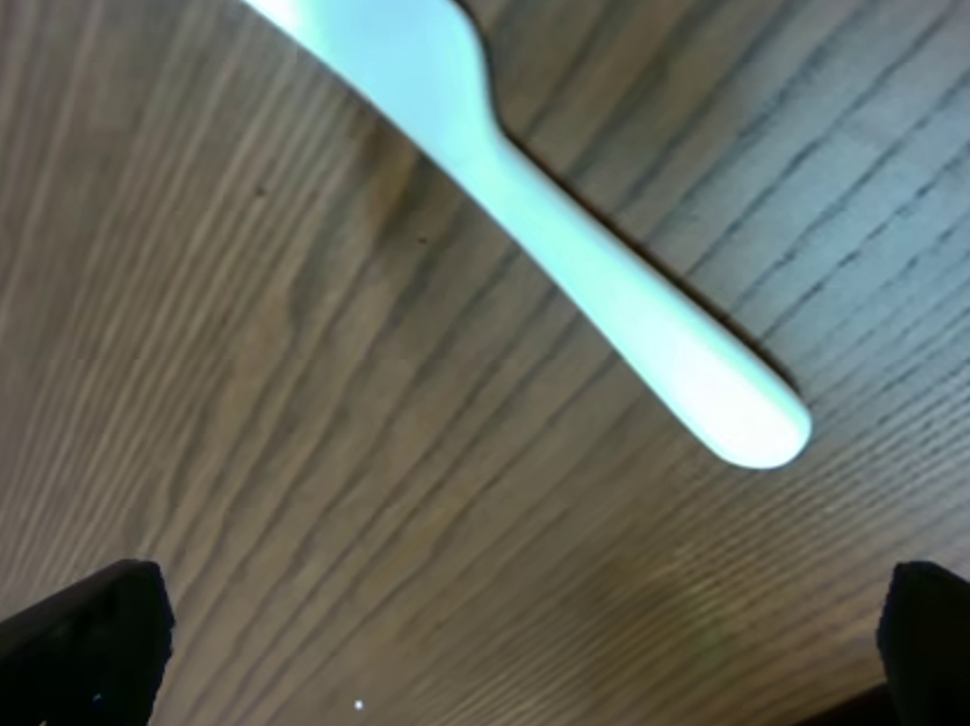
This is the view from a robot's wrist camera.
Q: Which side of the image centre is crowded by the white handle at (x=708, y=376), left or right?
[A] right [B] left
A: [A]
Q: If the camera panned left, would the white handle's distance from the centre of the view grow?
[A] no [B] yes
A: [B]
